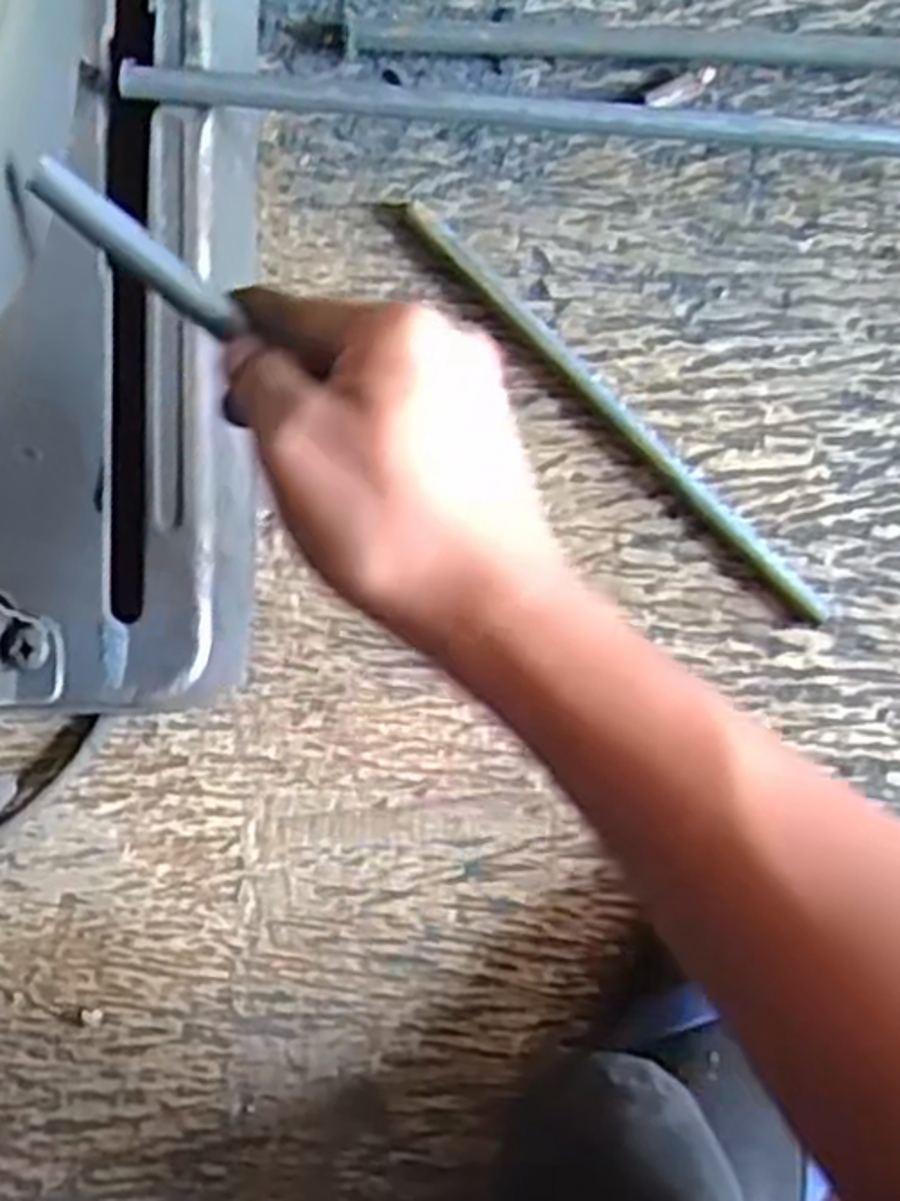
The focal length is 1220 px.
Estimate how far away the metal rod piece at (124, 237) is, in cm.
34.3
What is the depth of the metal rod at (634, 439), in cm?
52.1
